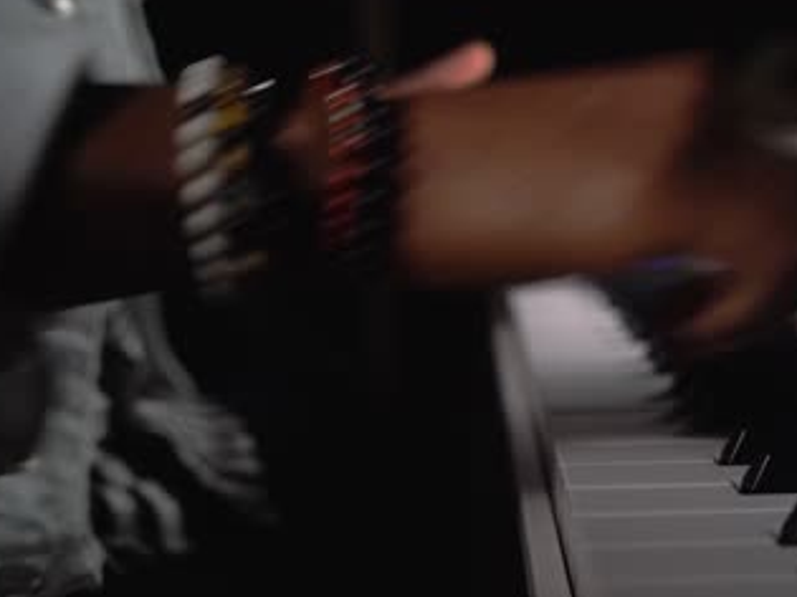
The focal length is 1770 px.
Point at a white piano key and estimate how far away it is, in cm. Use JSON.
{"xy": [674, 499], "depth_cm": 48.3}
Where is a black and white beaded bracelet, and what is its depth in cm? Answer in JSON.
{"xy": [223, 180], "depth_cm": 45.5}
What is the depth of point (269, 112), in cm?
46.2
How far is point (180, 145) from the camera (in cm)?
45.4
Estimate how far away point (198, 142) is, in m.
0.454
